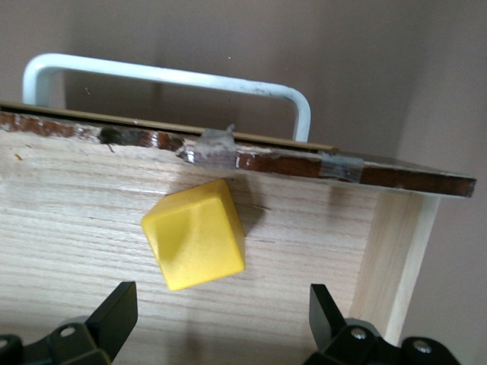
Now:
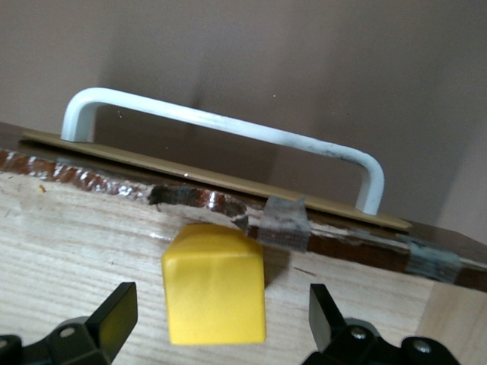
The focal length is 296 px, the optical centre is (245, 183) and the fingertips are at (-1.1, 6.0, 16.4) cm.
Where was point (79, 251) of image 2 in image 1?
[60, 210]
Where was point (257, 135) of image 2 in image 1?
[195, 82]
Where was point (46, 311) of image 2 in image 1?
[39, 267]
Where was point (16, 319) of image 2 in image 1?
[14, 277]
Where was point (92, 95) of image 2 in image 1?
[46, 61]
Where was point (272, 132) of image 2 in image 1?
[206, 77]
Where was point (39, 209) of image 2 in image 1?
[18, 176]
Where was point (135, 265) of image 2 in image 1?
[111, 217]
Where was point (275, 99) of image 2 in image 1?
[230, 60]
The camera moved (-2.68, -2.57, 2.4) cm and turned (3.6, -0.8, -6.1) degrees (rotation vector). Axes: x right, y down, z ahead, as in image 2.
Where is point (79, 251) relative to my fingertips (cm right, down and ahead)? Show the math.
Same point in image 1: (60, 210)
Lens distortion: small
Corrected for the turn = (60, 210) rotated by (-3.6, 0.8, 6.1) degrees = (62, 209)
Disparity in y = 209 - 251 = -42 px
Pixels from centre = 209 - 183 = 26 px
Depth = (focal length * move down - pixels from centre * move ahead) / disparity = (296 * (-2.57) - 26 * 2.4) / (-42) = (-760.72 - 62.4) / (-42) = -823.12 / (-42) = 19.6 cm
Right of the camera = (x - centre x) * depth / focal length = (79 - 245) * 19.6 / 296 = -11.0 cm
Down from the camera = (y - centre y) * depth / focal length = (251 - 183) * 19.6 / 296 = 4.5 cm
Offset = (right, down, depth) - fingertips = (-11.0, 4.5, 19.6) - (-1.1, 6.0, 16.4) = (-9.9, -1.5, 3.2) cm
Between the fingers? no
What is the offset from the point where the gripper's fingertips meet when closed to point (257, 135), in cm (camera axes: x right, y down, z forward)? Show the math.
Same point in image 1: (195, 82)
Lens distortion: small
Corrected for the turn = (195, 82) rotated by (-3.6, 0.8, 6.1) degrees = (210, 98)
Disparity in x = 210 - 257 = -47 px
Pixels from centre = 210 - 245 = -35 px
Depth = (focal length * move right - pixels from centre * move ahead) / disparity = (296 * (-2.68) - (-35) * 2.4) / (-47) = (-793.28 - (-84)) / (-47) = -709.28 / (-47) = 15.1 cm
Right of the camera = (x - centre x) * depth / focal length = (257 - 245) * 15.1 / 296 = 0.6 cm
Down from the camera = (y - centre y) * depth / focal length = (135 - 183) * 15.1 / 296 = -2.4 cm
Offset = (right, down, depth) - fingertips = (0.6, -2.4, 15.1) - (-1.1, 6.0, 16.4) = (1.7, -8.4, -1.3) cm
Between the fingers? no
